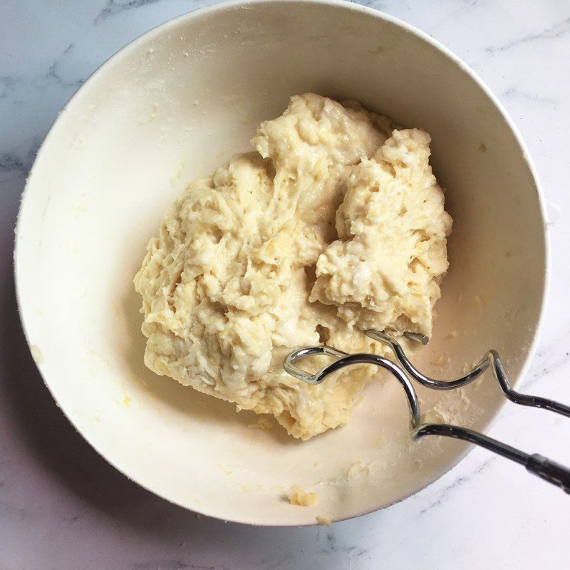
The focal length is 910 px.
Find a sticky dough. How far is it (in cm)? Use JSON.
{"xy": [297, 261], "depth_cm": 45.1}
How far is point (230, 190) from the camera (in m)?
0.452
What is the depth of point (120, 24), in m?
0.489
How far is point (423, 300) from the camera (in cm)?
44.4
